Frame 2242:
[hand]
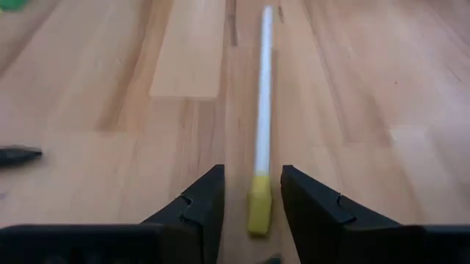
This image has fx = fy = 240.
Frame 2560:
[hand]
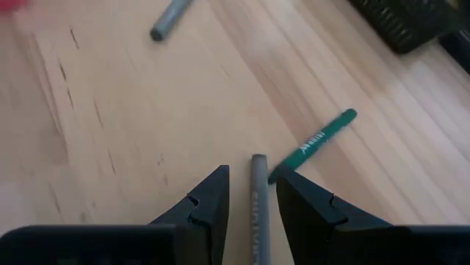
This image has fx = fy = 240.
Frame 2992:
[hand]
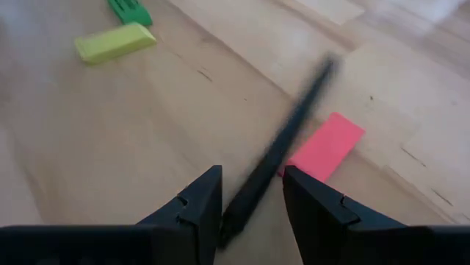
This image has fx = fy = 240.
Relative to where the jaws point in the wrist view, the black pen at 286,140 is 0.3 inches up.
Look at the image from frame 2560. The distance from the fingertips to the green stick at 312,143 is 1.9 inches.
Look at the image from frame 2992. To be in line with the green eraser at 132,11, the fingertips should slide 3.5 inches left.
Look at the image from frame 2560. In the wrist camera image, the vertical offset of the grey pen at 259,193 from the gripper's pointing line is 0.5 inches down.
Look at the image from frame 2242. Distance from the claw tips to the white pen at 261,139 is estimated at 0.9 inches.
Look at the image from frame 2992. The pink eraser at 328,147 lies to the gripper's right.
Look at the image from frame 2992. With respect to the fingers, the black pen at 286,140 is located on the right.
